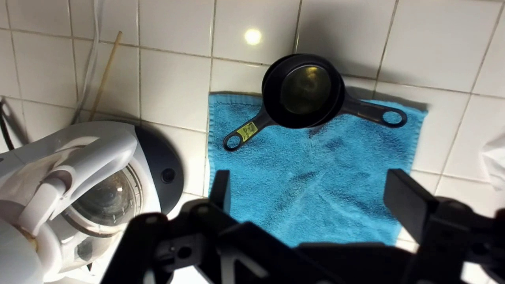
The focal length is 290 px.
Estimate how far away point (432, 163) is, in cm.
38.4
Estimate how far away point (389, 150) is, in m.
0.386
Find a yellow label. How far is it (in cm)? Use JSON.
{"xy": [247, 130], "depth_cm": 37.7}
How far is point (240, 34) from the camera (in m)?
0.389
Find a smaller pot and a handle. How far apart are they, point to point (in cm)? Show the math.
Smaller pot: at (307, 98), depth ≈ 38.1 cm
Handle: at (367, 111), depth ≈ 35.1 cm
Gap across the image ≈ 7.0 cm
Depth gap = 38.1 - 35.1 = 3.0 cm
Straight-line distance = √(gap across the image² + depth gap²) = √(7.0² + 3.0²) = 7.6 cm
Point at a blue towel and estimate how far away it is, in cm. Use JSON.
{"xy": [307, 172], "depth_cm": 42.2}
